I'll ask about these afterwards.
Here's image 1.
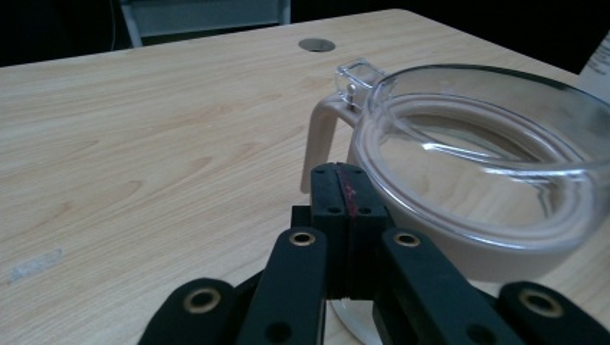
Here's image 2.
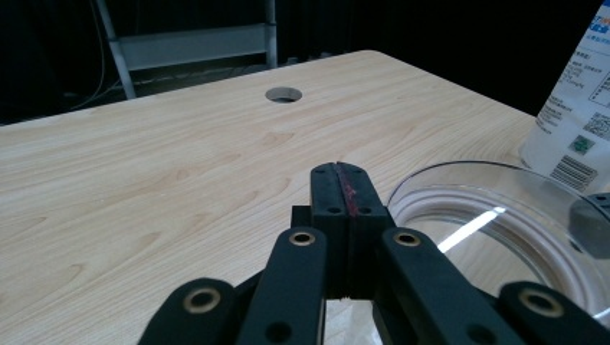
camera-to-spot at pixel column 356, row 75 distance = 486 mm
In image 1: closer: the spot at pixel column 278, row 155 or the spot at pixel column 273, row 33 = The spot at pixel column 278, row 155
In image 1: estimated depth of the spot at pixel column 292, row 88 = 323 mm
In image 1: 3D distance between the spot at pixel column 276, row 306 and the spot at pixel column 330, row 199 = 40 mm
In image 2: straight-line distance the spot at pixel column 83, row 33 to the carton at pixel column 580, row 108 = 1705 mm
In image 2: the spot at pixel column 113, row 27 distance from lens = 1267 mm
